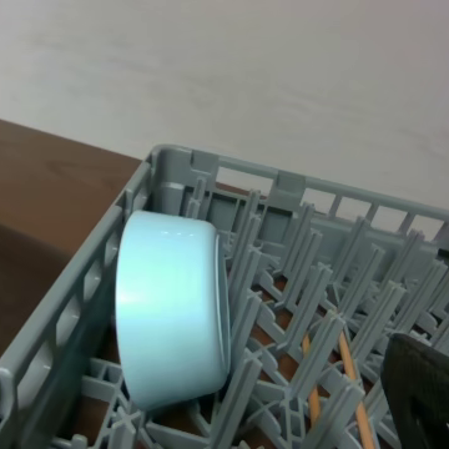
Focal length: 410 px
The gripper's remaining advance to be level with the small white bowl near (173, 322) is nine centimetres.
